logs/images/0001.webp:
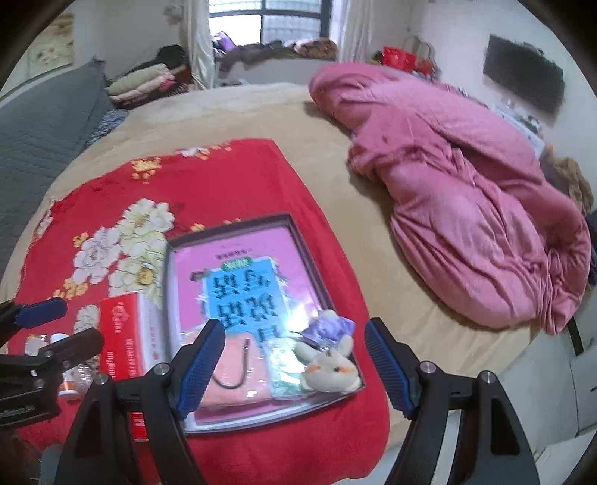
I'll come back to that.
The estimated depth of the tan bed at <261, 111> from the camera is 85.6 cm.
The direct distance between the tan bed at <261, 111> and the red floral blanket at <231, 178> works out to 59.0 cm.
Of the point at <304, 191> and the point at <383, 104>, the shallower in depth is the point at <304, 191>.
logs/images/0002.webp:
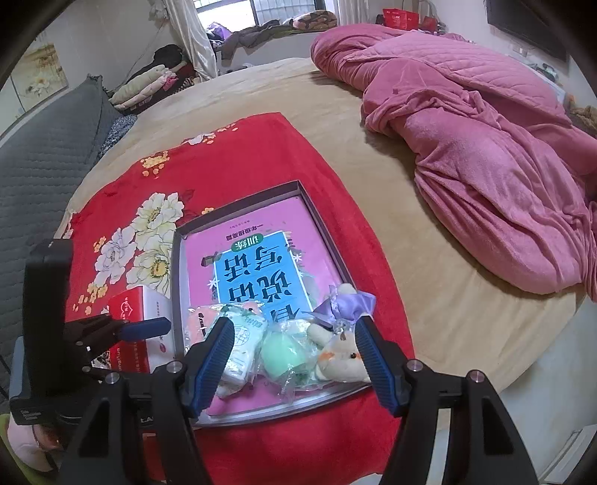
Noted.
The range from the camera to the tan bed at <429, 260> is 28.0 cm.
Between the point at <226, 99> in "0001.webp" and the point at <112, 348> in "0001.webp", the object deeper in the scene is the point at <226, 99> in "0001.webp".
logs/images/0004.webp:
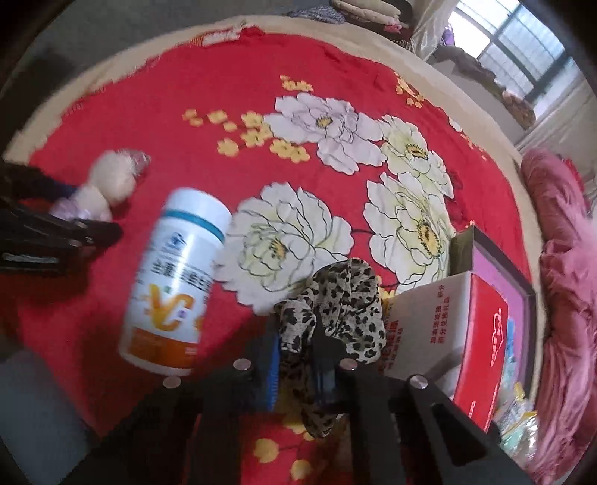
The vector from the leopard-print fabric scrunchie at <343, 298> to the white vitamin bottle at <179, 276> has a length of 9.4 cm.
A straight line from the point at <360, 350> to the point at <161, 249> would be 12.4 cm long.
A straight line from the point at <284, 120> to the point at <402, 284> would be 22.2 cm long.
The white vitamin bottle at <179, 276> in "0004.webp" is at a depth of 11.0 cm.
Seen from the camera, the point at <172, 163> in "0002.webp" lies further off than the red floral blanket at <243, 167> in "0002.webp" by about 6.9 cm.
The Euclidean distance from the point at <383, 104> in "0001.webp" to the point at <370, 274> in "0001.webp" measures 56.6 cm.
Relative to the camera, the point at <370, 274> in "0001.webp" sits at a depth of 37.0 cm.
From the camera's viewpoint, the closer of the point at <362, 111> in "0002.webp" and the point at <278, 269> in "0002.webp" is the point at <278, 269> in "0002.webp".
